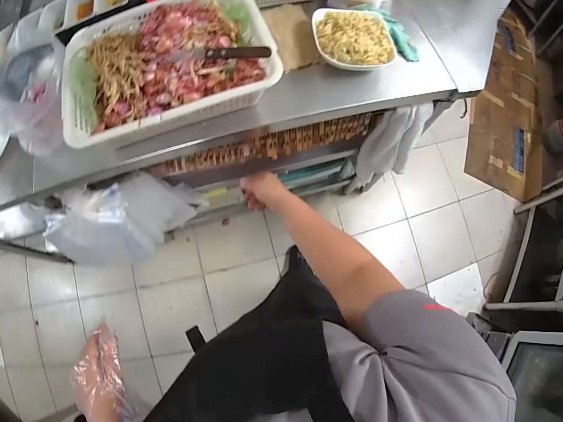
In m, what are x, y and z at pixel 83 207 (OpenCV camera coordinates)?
(-0.414, -0.004, 0.612)

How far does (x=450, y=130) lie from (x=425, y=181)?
10.93 inches

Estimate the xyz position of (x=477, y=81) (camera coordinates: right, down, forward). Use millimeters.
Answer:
(422, -266, 580)

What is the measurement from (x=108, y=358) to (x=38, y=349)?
1.321m

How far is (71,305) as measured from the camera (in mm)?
1215

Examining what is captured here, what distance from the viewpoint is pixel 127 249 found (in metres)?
0.742

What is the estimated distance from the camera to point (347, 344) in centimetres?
27.0

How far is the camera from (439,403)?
173 millimetres

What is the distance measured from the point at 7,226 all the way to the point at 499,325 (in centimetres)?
181.2

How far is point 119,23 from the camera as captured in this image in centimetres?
49.8

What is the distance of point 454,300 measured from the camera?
123.7cm

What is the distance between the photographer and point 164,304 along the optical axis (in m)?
1.230

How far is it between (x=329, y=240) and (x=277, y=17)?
1.474 ft

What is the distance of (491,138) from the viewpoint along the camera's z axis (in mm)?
1347

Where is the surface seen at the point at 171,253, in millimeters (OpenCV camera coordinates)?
(-437, 174, 1282)

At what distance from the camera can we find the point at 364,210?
135.5 cm

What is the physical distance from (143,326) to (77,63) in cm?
107.8

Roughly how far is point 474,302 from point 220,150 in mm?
1224
